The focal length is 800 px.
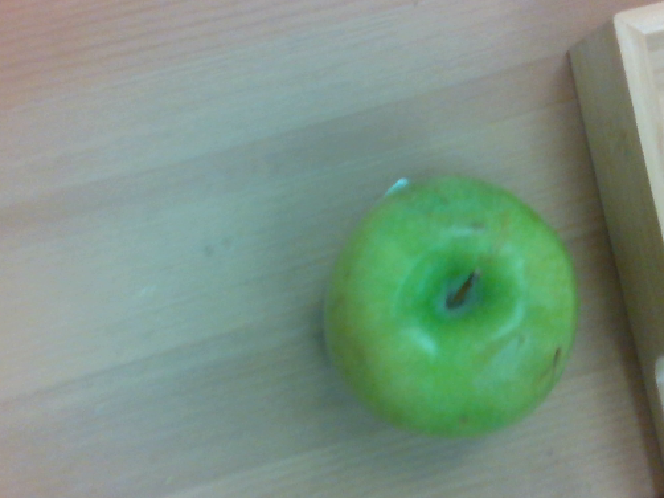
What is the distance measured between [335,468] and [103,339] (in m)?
0.081

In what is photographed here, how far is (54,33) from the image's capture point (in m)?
0.245

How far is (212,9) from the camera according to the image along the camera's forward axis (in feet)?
0.814

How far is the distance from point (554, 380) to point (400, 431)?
0.199ft

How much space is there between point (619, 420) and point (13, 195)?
0.199 meters

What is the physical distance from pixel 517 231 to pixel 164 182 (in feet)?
0.359

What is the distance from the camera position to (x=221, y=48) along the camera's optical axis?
24.8cm

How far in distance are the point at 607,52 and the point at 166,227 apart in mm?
138

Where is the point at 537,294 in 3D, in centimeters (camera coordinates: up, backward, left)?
(-1.1, -19.8, -5.1)

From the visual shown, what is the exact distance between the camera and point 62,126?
245 millimetres

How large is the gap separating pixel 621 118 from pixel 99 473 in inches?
7.26

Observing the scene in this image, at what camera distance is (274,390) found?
0.247m

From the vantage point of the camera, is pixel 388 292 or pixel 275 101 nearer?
pixel 388 292

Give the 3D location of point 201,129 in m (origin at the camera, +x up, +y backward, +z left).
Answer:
(0.037, -0.247, 0.040)

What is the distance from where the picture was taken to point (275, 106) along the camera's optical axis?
0.817 ft

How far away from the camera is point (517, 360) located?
19.7 centimetres

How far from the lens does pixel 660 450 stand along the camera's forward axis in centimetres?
25.4

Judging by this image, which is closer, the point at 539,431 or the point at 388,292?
the point at 388,292

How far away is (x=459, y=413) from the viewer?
0.653ft

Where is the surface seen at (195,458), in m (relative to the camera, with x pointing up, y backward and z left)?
(-0.064, -0.244, 0.042)
